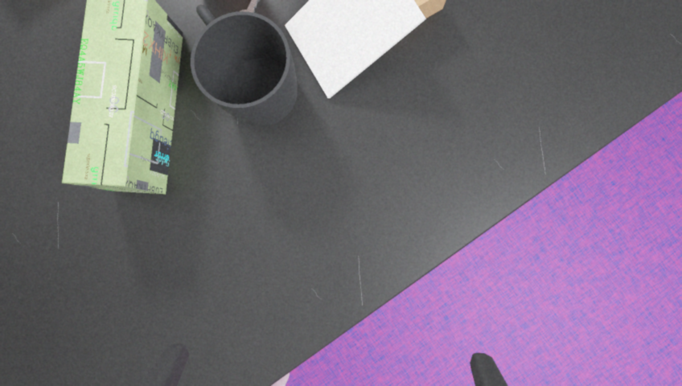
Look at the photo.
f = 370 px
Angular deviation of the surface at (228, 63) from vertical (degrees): 6
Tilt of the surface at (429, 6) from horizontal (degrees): 90
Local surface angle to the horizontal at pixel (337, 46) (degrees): 28
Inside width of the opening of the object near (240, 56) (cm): 7.9
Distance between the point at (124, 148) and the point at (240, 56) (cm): 14.4
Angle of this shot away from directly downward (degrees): 6
